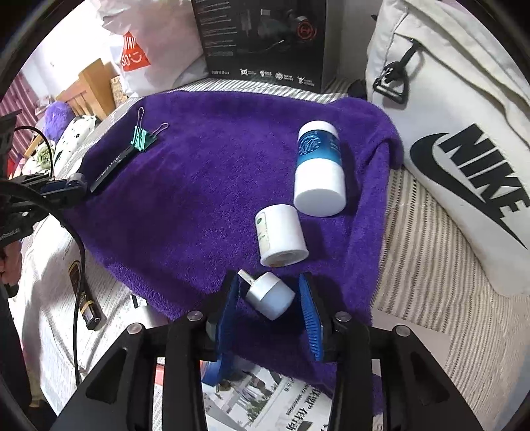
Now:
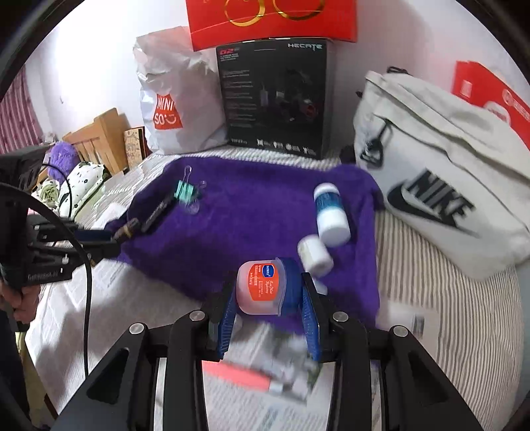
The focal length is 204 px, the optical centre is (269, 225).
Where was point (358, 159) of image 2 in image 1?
[370, 91]
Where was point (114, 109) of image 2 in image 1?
[99, 60]
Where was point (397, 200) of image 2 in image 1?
[425, 160]
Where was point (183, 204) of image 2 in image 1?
[138, 154]
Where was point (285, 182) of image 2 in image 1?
[262, 117]
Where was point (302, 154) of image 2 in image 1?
[297, 85]
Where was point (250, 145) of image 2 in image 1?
[233, 76]
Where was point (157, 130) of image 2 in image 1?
[126, 73]
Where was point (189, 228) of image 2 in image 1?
[136, 185]
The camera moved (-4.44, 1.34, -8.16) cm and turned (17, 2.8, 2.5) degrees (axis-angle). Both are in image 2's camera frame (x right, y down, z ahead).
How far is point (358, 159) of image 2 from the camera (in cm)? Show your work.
Same point in image 1: (370, 91)
Lens distortion: too large to triangulate
Estimated depth ≈ 27.4 cm
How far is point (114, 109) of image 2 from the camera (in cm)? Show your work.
Same point in image 1: (99, 60)
Lens distortion: too large to triangulate
Estimated depth ≈ 58.7 cm
